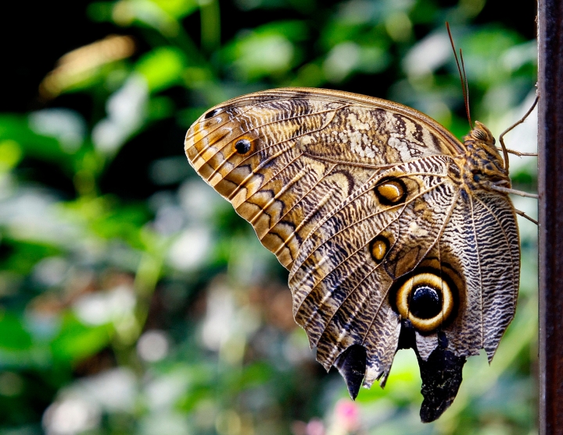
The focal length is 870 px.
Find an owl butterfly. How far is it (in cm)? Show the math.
Location: (373, 226)
Endpoints: (237, 98), (495, 346)
Size in the image = sqrt((495 - 237)**2 + (346 - 98)**2) = 358 px
Physical size ~ 9.1 cm
Distance from the camera = focal length * physical size / size in the image = 870 * 9.1 / 358 = 22.1 cm
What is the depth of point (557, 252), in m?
0.144
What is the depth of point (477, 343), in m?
0.204
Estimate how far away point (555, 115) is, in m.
0.143
